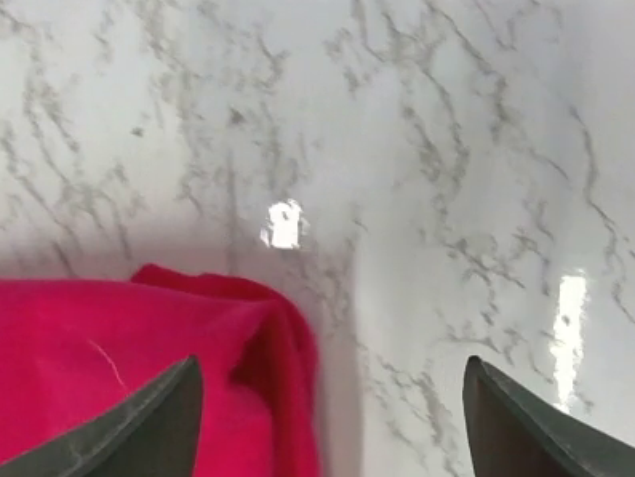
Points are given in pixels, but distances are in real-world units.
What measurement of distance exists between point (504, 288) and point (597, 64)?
7.3cm

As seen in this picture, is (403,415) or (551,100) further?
(403,415)

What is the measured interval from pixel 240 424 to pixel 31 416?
0.084 meters

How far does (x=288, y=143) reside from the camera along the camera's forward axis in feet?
0.698

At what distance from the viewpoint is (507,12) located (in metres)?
0.188

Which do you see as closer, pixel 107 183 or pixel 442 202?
pixel 442 202

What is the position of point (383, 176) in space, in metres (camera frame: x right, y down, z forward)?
(0.022, -0.020, 0.206)

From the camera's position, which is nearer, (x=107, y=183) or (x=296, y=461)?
(x=296, y=461)

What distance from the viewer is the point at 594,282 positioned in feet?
0.638

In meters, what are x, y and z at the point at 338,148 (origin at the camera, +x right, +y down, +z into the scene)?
(0.007, -0.029, 0.209)

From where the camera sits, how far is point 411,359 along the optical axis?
0.704ft

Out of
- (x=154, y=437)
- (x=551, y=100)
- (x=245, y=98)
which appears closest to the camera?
(x=154, y=437)

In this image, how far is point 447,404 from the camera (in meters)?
0.214

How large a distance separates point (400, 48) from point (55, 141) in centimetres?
13.0

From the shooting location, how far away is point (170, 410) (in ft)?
0.391

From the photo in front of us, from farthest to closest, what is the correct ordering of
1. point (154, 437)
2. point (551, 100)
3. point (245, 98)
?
point (245, 98), point (551, 100), point (154, 437)

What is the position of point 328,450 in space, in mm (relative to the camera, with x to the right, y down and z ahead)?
(4, 80, 229)

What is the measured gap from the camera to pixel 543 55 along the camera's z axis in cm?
18.8

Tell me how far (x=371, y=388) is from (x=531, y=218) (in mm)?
81

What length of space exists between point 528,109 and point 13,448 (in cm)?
21.1

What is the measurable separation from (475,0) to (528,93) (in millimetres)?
32

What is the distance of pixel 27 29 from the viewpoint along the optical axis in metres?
0.231

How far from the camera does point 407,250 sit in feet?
0.684
